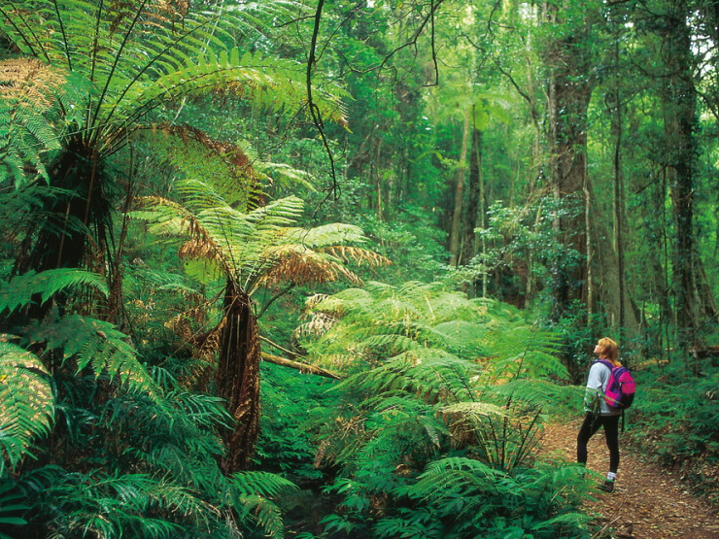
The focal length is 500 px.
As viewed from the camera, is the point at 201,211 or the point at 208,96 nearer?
the point at 208,96

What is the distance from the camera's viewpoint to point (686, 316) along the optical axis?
7276 millimetres

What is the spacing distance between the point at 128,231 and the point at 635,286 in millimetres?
11343

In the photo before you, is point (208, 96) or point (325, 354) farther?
point (325, 354)

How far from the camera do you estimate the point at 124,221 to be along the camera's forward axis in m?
2.88

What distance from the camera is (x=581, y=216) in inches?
314

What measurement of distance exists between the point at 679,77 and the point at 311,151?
5327 mm

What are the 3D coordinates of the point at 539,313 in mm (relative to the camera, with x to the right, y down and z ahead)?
(3248, 782, 8964)

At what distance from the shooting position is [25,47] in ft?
8.98

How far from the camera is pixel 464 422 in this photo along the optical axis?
3.61 meters

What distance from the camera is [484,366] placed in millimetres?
4133

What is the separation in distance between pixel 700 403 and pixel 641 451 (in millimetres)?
824

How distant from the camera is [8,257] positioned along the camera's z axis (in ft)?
9.15

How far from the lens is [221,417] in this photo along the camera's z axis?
339 centimetres

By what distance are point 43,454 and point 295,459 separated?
98.2 inches

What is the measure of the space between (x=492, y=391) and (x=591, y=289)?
17.1 feet

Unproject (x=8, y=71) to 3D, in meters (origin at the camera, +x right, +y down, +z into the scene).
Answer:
(-1.42, -0.80, 2.01)

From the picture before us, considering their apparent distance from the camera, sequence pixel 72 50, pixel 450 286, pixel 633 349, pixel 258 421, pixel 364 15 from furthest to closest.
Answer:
pixel 450 286
pixel 633 349
pixel 364 15
pixel 258 421
pixel 72 50

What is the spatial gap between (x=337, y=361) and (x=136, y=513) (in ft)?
8.28

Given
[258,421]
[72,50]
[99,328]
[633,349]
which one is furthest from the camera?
[633,349]

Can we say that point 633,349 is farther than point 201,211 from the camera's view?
Yes

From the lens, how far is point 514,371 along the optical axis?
3.92 metres

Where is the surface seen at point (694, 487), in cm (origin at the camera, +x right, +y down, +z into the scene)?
(310, 201, 463)
